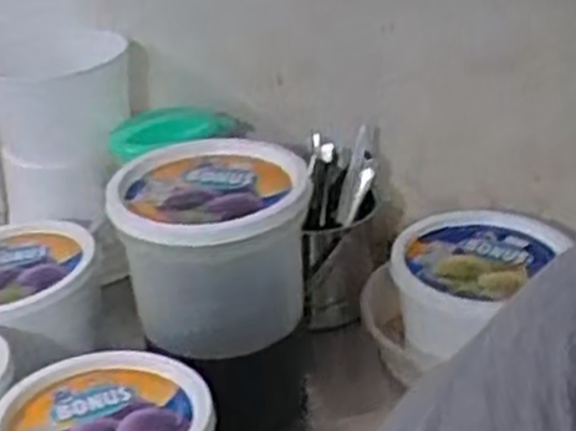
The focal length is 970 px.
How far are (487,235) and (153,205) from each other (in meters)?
0.362

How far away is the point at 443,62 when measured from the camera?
44.12 inches

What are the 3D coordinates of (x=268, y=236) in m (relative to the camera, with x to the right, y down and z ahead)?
(-0.016, 0.017, 0.785)

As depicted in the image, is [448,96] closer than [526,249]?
No

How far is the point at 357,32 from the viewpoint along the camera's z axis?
1.119 m

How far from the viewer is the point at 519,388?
26.0cm

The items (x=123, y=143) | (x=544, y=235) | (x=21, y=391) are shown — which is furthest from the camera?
(x=123, y=143)

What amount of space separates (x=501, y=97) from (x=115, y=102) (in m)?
0.473

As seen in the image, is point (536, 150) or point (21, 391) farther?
point (536, 150)

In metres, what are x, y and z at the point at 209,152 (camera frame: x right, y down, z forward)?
(-0.075, -0.061, 0.926)

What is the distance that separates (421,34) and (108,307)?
1.599ft

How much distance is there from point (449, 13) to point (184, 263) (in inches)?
19.31

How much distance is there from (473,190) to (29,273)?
494 mm

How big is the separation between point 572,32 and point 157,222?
49.2 cm

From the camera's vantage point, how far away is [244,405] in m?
0.881

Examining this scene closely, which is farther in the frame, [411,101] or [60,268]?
[411,101]

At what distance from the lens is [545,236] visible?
1001mm

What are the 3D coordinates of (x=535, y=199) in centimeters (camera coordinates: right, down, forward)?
(27.5, -1.8, 109.2)

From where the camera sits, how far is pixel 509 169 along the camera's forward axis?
109.1cm

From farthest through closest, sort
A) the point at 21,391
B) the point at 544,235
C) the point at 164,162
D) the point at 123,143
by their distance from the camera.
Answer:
the point at 123,143 > the point at 544,235 > the point at 164,162 > the point at 21,391

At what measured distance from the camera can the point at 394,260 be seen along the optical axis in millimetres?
970

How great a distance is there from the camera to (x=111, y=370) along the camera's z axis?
0.830 meters

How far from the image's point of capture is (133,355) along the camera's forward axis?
83.3 centimetres
